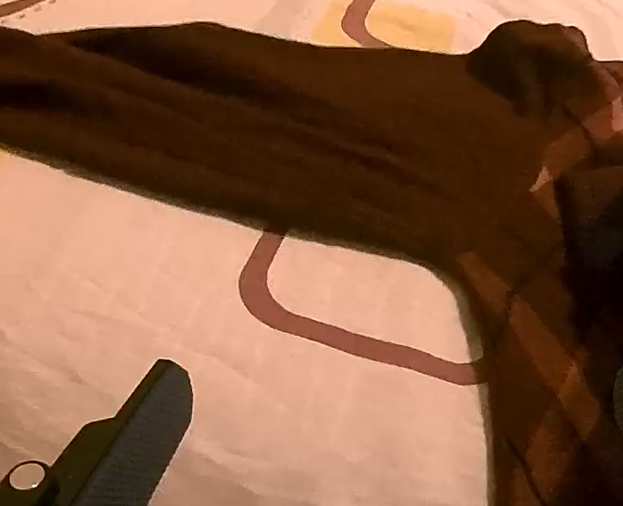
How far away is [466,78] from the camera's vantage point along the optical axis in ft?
0.864

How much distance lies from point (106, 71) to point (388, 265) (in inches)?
6.39

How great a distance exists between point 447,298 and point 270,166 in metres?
0.089

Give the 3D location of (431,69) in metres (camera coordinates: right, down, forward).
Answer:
(0.064, -0.101, 0.268)

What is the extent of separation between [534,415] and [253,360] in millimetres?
97

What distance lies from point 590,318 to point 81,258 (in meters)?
0.199

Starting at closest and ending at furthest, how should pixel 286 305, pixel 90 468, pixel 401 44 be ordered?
pixel 90 468, pixel 286 305, pixel 401 44

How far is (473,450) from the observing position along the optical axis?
16.0cm

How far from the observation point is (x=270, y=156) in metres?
0.217

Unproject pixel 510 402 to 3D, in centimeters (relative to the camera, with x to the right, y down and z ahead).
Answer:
(6.5, 5.2, 16.2)

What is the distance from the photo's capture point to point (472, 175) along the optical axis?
22.0 centimetres

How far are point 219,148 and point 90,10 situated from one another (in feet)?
0.577

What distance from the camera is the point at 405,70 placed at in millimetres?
263

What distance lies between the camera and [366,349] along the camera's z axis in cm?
18.0

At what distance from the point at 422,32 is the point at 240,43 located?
127 mm

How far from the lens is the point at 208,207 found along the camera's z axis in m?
0.208

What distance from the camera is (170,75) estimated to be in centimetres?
23.6

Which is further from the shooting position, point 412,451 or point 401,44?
point 401,44

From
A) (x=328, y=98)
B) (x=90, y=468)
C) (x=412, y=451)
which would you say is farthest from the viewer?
(x=328, y=98)

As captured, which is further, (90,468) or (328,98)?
(328,98)

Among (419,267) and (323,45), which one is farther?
(323,45)

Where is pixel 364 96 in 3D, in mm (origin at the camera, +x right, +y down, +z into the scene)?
(25, -75, 242)

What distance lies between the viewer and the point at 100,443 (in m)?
0.083
